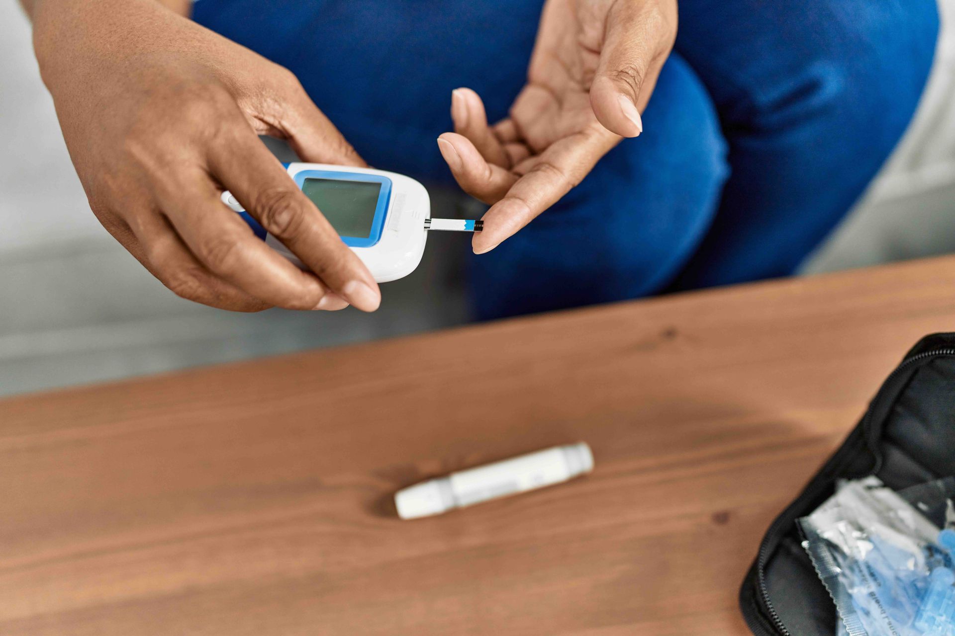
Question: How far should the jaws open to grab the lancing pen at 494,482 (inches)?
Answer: That'd be about 0.6 inches.

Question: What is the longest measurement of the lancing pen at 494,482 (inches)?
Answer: About 3.8 inches.

